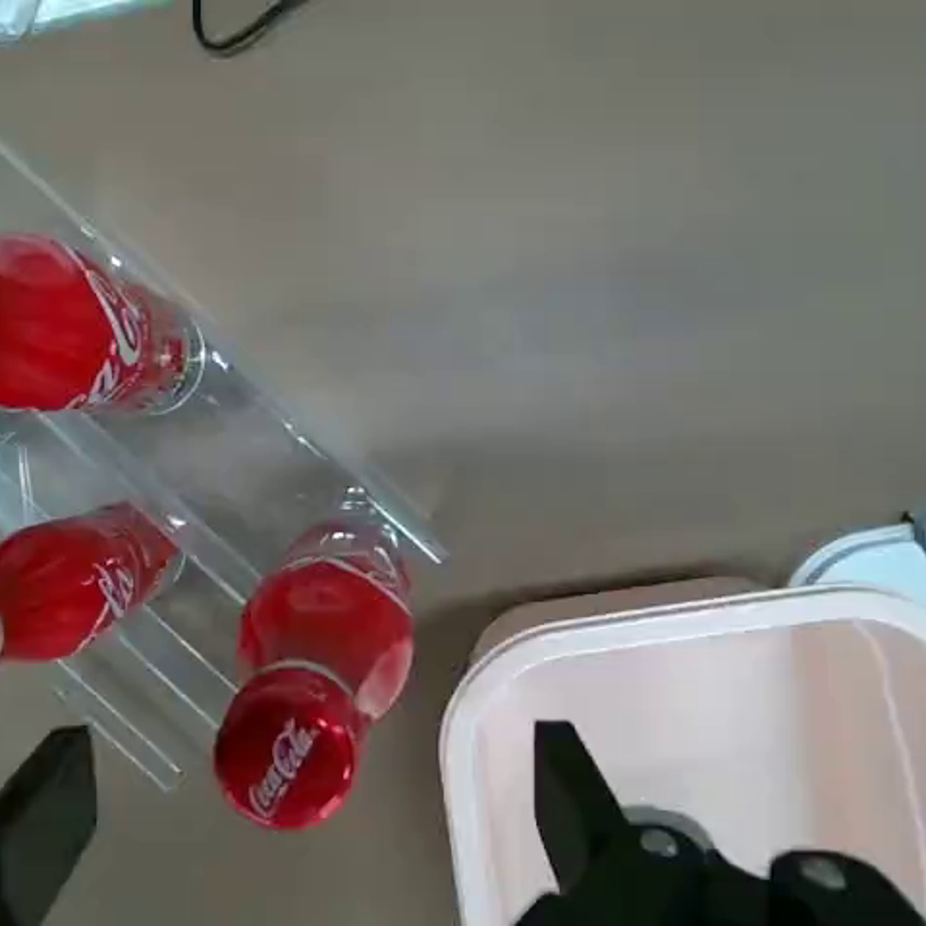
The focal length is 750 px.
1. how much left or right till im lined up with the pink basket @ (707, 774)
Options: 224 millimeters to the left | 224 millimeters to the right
224 millimeters to the right
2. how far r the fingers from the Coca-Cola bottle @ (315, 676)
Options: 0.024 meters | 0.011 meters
0.011 meters
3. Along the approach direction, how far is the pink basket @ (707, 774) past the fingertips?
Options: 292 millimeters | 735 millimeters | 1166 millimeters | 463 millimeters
292 millimeters
